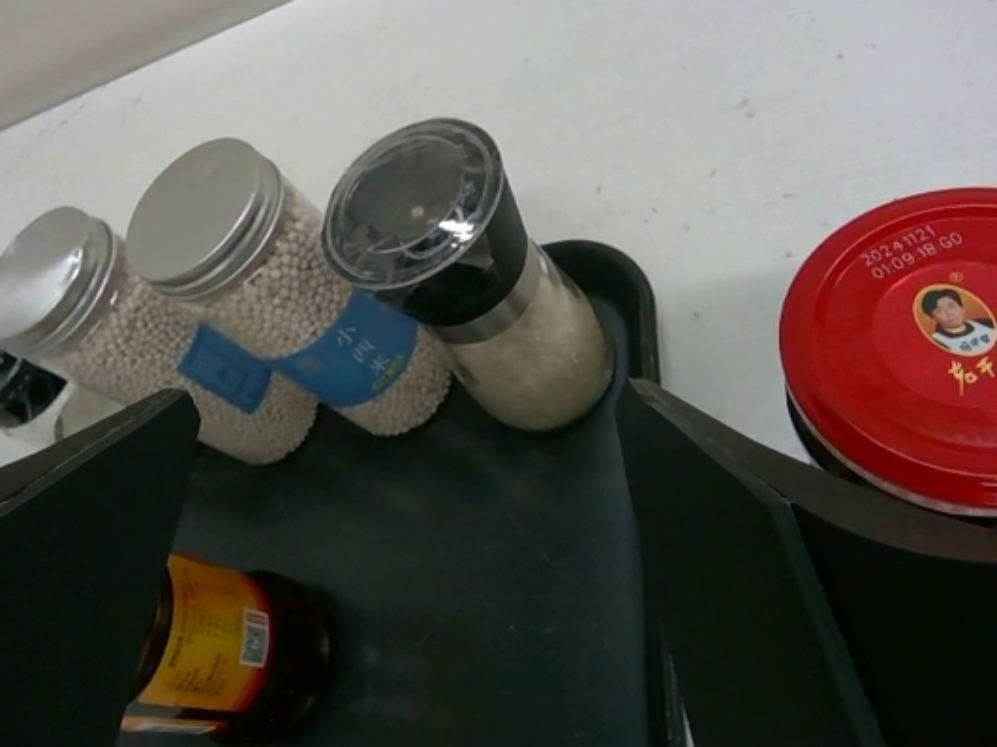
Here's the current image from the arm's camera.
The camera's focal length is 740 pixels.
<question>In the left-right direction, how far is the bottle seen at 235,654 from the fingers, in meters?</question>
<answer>I'd say 0.063 m to the left.</answer>
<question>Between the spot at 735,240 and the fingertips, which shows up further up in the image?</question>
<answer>In the image, the spot at 735,240 appears further up.</answer>
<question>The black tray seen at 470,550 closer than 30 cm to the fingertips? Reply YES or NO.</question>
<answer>YES.</answer>
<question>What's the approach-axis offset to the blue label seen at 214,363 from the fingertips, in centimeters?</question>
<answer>10.1 cm along the approach axis.</answer>
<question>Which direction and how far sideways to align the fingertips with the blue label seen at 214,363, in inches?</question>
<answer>Close to 3.3 in to the left.</answer>
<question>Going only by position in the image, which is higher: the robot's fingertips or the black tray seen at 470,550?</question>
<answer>In the image, the robot's fingertips appear higher than the black tray seen at 470,550.</answer>
